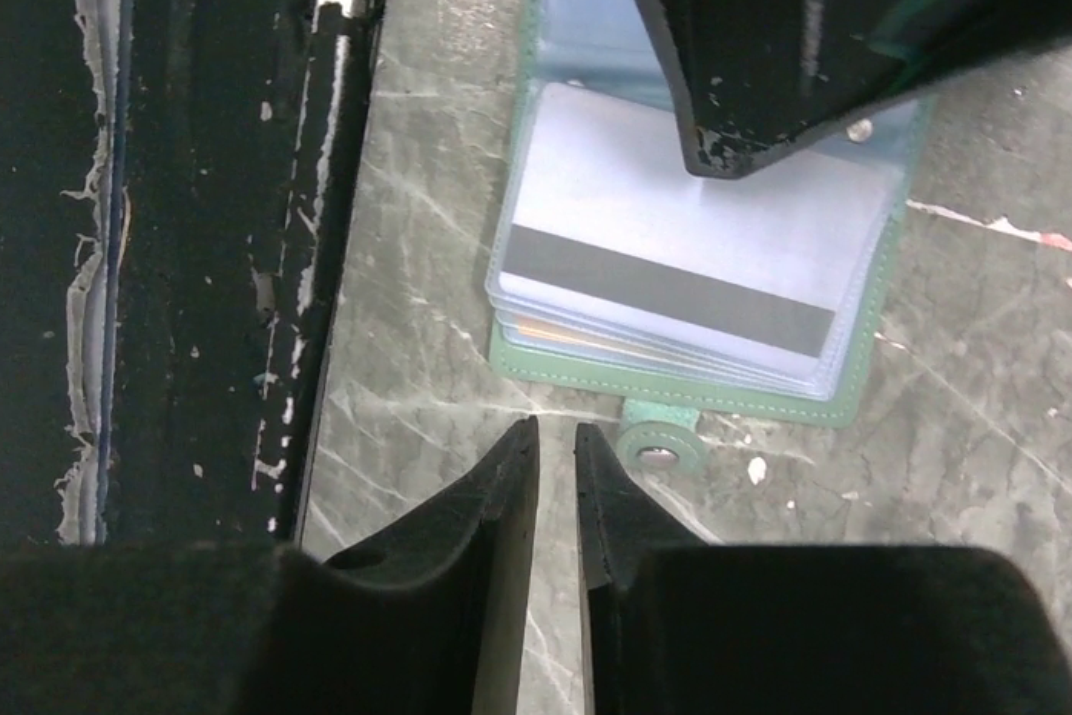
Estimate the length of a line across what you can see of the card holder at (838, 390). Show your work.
Physical size: about 10.1 cm
Edges: (511, 173), (893, 239)
Size in the image = sqrt((893 - 511)^2 + (239 - 173)^2) = 388 px
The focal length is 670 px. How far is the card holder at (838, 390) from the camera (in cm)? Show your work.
Depth = focal length * physical size / size in the image = 670 * 10.1 / 388 = 17.4 cm
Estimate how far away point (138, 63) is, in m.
0.182
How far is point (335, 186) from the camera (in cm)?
18.8
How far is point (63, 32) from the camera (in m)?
0.178
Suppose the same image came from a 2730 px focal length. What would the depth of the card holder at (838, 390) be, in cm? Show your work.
Depth = focal length * physical size / size in the image = 2730 * 10.1 / 388 = 71.1 cm
